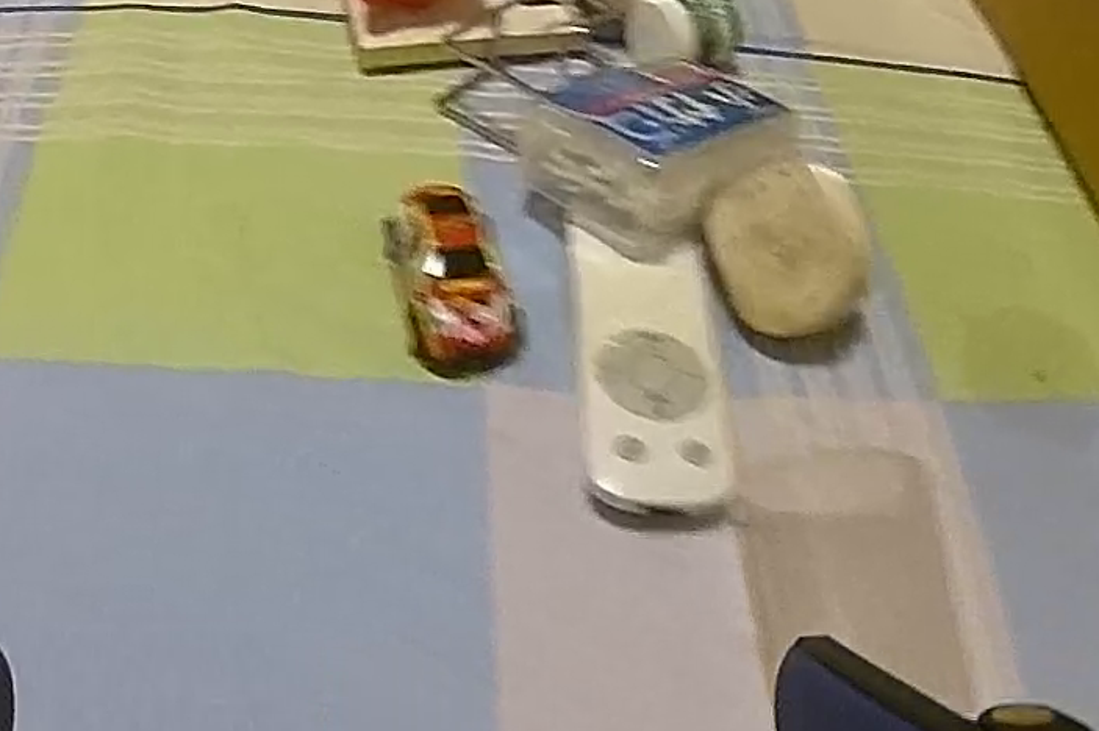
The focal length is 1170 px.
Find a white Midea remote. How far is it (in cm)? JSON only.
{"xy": [654, 397], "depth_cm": 31.1}
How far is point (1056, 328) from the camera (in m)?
0.357
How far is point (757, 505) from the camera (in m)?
0.308
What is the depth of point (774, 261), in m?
0.331
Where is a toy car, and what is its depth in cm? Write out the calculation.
Pixel: (463, 320)
Edge pixels: (399, 291), (498, 264)
Apparent span = √((498 - 399)² + (291 - 264)²) = 103 px
True span ≈ 2.9 cm
Distance from the camera = focal length × true span / apparent span = 1170 × 2.9 / 103 = 32.9 cm
